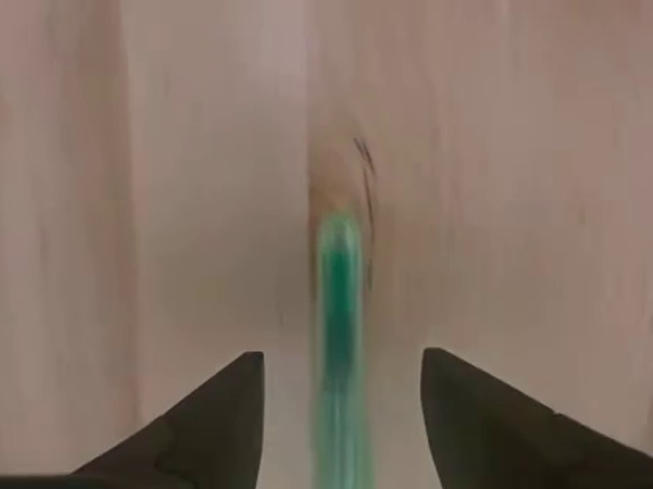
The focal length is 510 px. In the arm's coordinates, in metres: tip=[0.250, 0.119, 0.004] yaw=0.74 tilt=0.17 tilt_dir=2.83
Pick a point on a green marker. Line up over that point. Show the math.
Green marker: at (339, 305)
Going straight down, the gripper lands at: (347, 345)
Gap right in the picture ≈ -0.002 m
Gap up in the picture ≈ 0.010 m
Picture right, in the arm's axes = (cos(yaw), sin(yaw)) = (cos(0.74), sin(0.74)) = (0.738, 0.674)
Picture up, in the arm's axes = (-sin(yaw), cos(yaw)) = (-0.674, 0.738)
Move = gap right × picture right + gap up × picture up = -0.002 × (0.738, 0.674) + 0.010 × (-0.674, 0.738) = (-0.008, 0.006) m
New position = tip + move = (0.250, 0.119) + (-0.008, 0.006) = (0.242, 0.125) m
Length of the move = √((-0.008)² + 0.006²) = 0.010 m
Already lined up (within 0.02 m)? 0.010 < 0.02, so yes
